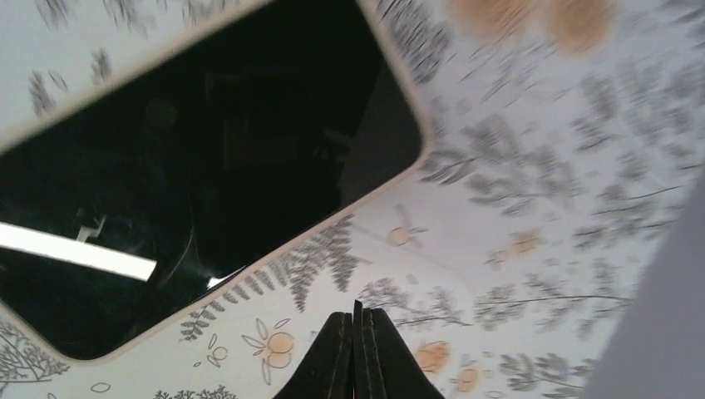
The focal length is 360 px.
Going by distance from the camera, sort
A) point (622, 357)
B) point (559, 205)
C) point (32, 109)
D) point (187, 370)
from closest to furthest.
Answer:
point (32, 109) → point (187, 370) → point (559, 205) → point (622, 357)

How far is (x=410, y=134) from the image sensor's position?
0.133 meters

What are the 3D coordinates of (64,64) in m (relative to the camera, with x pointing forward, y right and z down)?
(0.107, -0.088, -0.042)

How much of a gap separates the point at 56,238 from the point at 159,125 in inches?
1.98

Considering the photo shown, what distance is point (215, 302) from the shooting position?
0.451 ft

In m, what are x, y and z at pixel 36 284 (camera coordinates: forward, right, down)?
(0.117, -0.105, 0.027)

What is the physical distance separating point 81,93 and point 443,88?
0.401 feet

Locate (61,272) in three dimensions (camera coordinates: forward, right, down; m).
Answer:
(0.118, -0.098, 0.023)

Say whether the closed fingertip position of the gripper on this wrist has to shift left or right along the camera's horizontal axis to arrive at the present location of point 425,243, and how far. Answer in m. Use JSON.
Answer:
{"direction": "right", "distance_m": 0.028}

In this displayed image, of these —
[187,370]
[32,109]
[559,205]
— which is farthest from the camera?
[559,205]

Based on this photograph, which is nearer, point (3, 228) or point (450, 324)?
point (3, 228)

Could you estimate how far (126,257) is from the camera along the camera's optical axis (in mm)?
122

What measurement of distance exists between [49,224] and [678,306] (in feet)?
0.986

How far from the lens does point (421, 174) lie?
0.470 feet

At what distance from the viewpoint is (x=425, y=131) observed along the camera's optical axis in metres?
0.135

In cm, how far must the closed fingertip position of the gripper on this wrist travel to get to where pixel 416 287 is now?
6.6

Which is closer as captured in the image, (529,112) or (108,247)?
(108,247)

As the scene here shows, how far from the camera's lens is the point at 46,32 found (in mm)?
104

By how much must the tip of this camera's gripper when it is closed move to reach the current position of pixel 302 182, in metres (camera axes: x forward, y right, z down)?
(0.034, -0.021, -0.041)

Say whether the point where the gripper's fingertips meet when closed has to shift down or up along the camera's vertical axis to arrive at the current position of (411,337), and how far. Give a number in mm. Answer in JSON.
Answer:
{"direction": "down", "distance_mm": 28}

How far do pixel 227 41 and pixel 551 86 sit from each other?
12.7 cm

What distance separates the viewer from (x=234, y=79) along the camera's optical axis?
0.117 m

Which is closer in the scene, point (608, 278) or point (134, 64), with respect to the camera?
point (134, 64)

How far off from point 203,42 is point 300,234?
0.236ft

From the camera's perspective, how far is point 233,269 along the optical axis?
0.132 metres

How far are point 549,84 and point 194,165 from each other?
5.58 inches

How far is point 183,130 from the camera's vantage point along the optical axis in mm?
117
